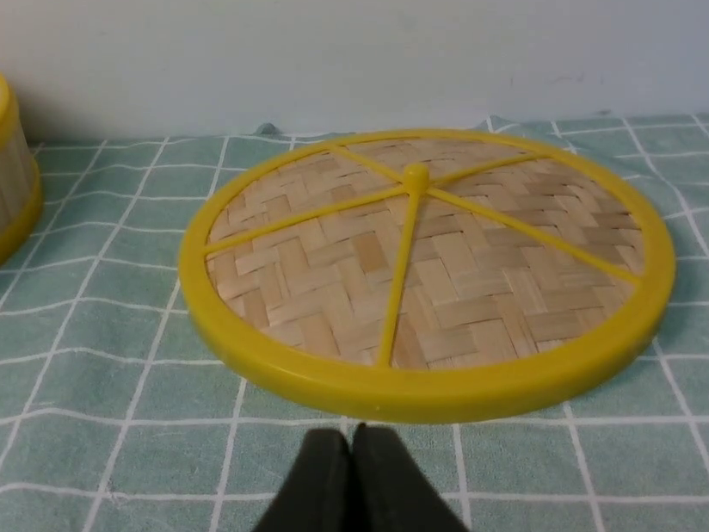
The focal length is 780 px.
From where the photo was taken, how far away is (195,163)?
532 mm

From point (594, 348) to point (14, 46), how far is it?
1.444 feet

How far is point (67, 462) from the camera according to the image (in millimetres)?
311

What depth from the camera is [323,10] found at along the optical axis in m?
0.524

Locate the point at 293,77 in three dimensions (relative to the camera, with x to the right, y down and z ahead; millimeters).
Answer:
(-43, -132, 551)

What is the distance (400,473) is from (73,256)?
1.246 feet

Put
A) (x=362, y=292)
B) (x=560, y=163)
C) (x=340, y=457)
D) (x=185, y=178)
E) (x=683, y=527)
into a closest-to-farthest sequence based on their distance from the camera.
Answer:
(x=340, y=457) < (x=683, y=527) < (x=362, y=292) < (x=560, y=163) < (x=185, y=178)

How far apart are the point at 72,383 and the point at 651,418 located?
249 millimetres

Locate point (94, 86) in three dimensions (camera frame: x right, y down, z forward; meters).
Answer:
(-0.186, -0.128, 0.557)

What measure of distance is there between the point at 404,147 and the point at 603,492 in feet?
0.831

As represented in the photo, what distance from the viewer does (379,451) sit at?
0.105 m

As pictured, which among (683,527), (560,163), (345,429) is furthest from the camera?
(560,163)

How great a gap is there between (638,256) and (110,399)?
0.252 meters

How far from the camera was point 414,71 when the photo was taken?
21.58 inches

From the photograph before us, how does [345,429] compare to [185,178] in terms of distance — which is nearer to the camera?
[345,429]

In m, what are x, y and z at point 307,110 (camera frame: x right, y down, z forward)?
(-0.034, -0.112, 0.565)

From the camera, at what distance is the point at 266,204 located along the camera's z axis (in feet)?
1.436

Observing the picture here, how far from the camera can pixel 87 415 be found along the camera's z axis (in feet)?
1.092

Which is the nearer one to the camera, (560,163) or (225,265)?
(225,265)

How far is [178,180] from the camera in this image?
0.513m

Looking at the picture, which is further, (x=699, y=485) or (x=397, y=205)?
(x=397, y=205)

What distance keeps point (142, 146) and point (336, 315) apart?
0.281 m

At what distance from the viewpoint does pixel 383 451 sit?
0.343 feet
